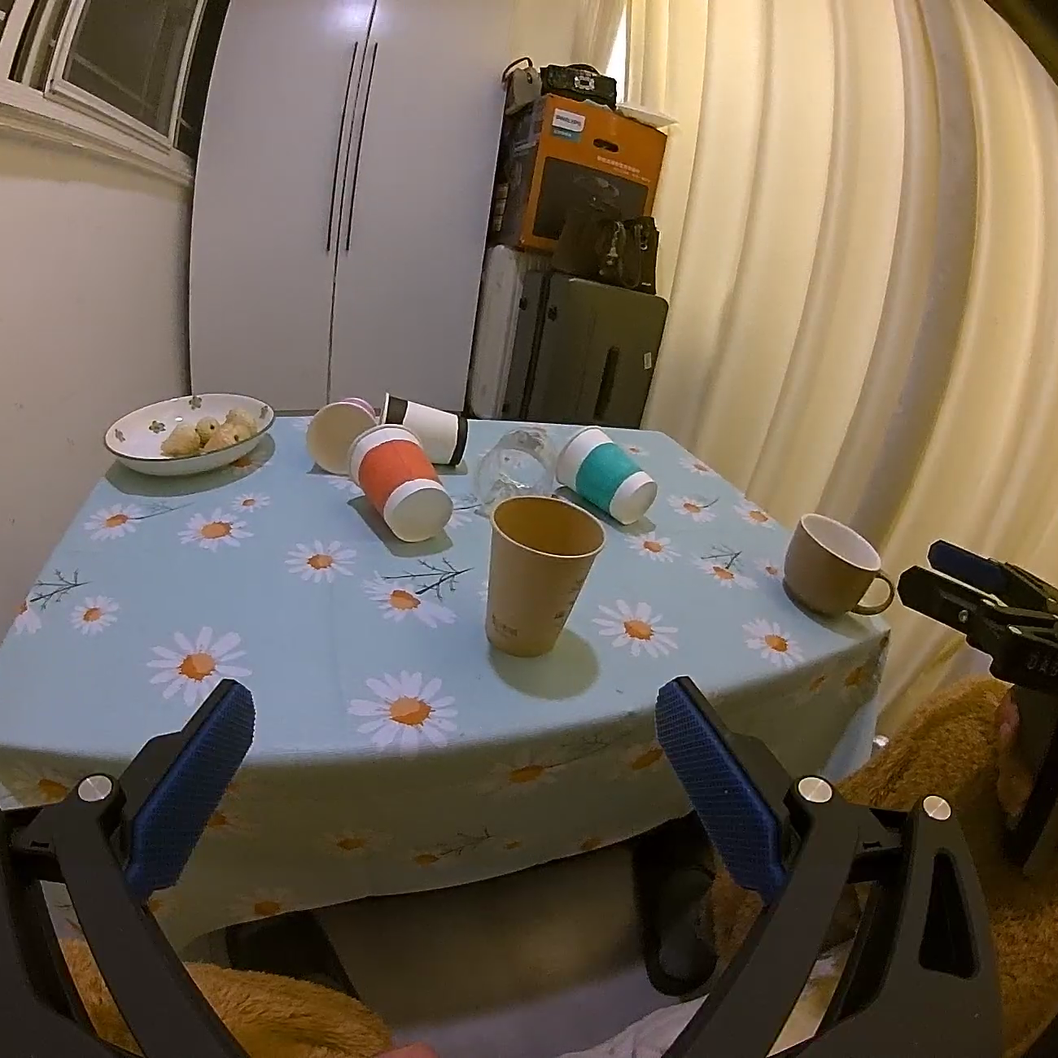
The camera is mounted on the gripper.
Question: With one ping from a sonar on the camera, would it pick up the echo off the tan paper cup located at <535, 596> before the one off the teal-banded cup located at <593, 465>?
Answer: yes

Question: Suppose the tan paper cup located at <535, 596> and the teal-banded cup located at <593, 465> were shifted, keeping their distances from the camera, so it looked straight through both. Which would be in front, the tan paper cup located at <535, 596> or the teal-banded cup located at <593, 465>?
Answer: the tan paper cup

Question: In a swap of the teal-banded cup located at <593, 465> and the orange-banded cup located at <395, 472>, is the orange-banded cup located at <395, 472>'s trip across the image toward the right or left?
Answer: right

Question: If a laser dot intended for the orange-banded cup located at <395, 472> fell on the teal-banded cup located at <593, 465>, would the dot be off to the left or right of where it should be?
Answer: right

